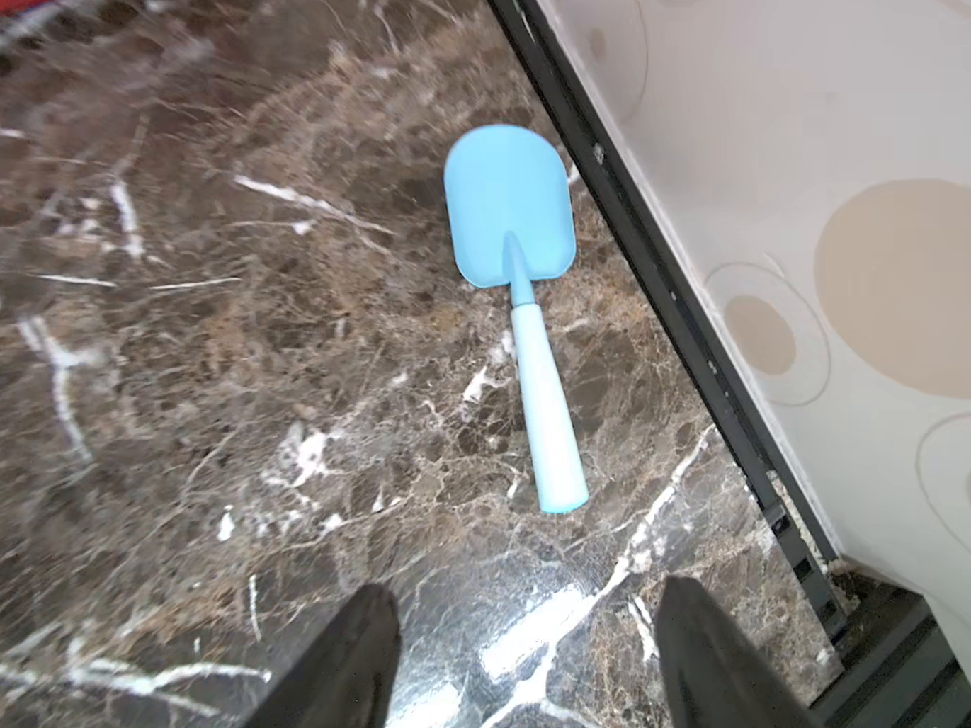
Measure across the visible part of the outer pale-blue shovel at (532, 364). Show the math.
Physical span ≈ 19.9 cm
Edge pixels: (497, 125), (555, 512)
Apparent span = sqrt((555 - 497)^2 + (512 - 125)^2) = 391 px
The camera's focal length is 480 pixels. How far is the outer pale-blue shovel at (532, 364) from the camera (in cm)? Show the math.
Depth = focal length * physical span / apparent span = 480 * 19.9 / 391 = 24.4 cm
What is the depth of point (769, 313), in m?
0.313
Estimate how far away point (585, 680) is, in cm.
25.4
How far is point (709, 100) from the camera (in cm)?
28.0
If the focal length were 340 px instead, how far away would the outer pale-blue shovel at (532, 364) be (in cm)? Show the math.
Depth = focal length * physical span / apparent span = 340 * 19.9 / 391 = 17.3 cm
